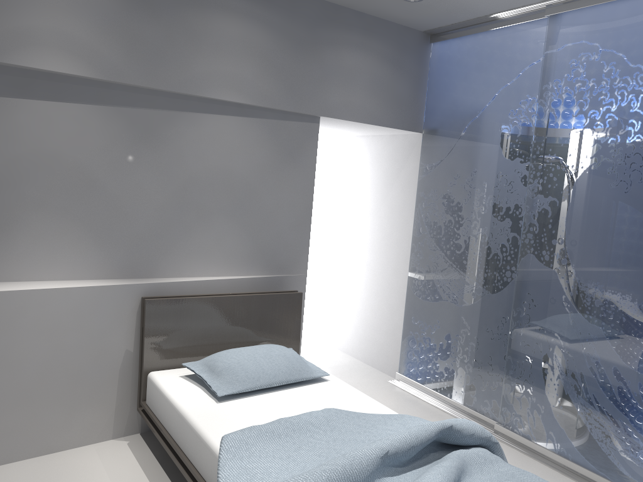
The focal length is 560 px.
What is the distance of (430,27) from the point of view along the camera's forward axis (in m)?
4.10

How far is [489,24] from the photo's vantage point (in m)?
3.79

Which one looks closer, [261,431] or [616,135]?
[261,431]

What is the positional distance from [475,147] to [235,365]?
2220mm

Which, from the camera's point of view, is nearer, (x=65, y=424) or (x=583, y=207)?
(x=65, y=424)

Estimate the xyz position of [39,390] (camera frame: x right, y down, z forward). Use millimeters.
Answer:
(-1461, 775, 2883)

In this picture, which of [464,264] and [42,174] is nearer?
[42,174]

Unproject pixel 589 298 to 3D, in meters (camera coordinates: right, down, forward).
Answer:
(1.52, 0.33, 3.15)

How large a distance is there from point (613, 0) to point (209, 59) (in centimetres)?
229

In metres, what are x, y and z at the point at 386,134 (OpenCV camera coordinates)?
(0.55, -0.90, 4.70)

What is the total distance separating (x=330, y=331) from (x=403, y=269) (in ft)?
3.99

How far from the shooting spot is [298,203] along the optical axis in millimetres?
3820

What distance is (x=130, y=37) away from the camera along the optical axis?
3013 mm

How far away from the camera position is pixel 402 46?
13.5 ft

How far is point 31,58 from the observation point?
109 inches

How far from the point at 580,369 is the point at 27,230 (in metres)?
3.14

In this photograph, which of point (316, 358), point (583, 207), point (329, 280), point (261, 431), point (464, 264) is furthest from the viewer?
point (329, 280)

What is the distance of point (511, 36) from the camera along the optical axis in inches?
143

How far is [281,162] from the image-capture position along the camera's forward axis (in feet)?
12.2

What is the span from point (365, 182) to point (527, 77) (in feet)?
5.76

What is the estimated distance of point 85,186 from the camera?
120 inches

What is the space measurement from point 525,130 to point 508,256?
812 millimetres

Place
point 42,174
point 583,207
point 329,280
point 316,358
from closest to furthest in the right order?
point 42,174 → point 583,207 → point 316,358 → point 329,280
